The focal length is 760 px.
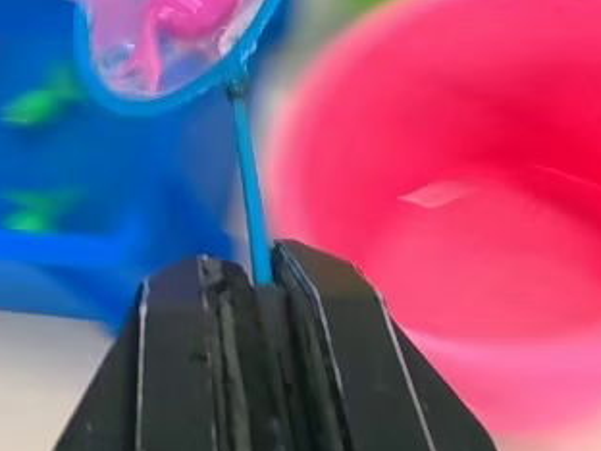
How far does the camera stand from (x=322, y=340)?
69 mm

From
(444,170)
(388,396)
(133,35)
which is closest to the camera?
(388,396)

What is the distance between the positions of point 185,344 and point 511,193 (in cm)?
21.0

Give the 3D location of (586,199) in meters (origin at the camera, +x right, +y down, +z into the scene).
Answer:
(0.090, -0.008, 0.250)

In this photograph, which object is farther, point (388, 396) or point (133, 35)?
point (133, 35)

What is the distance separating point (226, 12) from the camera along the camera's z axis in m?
0.18

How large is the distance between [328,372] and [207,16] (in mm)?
132

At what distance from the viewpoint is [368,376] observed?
66 mm

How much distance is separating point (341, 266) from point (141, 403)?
0.091ft

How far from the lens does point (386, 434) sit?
6.2 cm

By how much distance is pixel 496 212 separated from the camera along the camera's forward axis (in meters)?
0.26

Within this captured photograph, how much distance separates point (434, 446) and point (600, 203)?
0.20 metres

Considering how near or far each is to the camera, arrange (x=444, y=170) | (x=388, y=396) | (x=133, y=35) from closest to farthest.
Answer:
1. (x=388, y=396)
2. (x=133, y=35)
3. (x=444, y=170)

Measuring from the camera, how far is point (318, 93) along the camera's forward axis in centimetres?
20.6

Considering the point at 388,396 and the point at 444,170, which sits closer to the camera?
the point at 388,396

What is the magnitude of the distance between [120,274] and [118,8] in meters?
0.08

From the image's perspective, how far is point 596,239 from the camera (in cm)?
24.6

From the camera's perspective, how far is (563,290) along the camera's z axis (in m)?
0.24

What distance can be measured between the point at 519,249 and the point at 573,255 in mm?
16

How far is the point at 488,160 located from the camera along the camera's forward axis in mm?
261

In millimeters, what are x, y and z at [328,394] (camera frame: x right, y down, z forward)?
(2, 14, 65)

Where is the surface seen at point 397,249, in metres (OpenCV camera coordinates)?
(0.032, 0.008, 0.258)
